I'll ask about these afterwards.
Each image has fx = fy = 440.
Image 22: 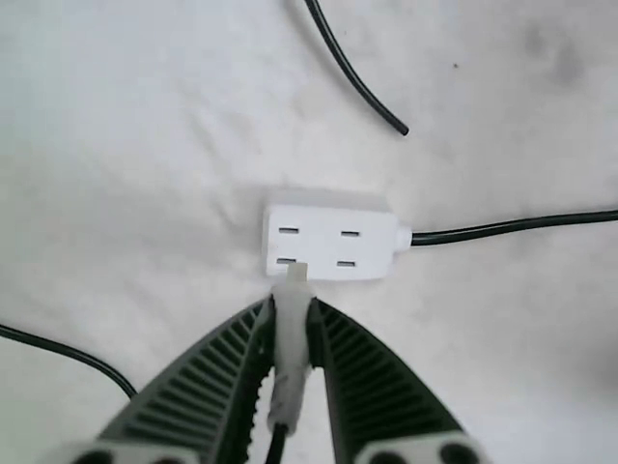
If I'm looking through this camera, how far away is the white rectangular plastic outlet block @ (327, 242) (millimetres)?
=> about 160 millimeters
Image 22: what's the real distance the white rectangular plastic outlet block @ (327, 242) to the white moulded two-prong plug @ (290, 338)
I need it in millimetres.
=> about 47 millimeters
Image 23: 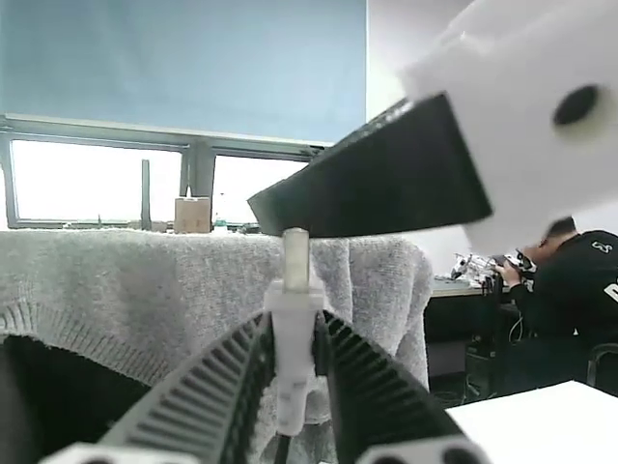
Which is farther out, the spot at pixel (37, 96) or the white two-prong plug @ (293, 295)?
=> the spot at pixel (37, 96)
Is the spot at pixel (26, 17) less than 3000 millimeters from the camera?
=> yes
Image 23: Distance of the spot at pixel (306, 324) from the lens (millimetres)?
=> about 119 millimeters
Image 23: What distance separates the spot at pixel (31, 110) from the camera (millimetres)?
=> about 1360 millimeters
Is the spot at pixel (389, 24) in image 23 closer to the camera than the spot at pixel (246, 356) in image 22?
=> no
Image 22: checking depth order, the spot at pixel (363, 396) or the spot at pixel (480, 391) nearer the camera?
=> the spot at pixel (363, 396)
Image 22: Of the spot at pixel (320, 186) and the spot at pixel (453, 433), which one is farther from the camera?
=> the spot at pixel (320, 186)
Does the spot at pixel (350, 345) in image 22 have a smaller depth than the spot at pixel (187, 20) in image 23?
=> yes
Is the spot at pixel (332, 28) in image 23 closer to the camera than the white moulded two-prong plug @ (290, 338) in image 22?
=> no
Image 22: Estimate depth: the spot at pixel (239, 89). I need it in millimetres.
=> about 135 millimeters
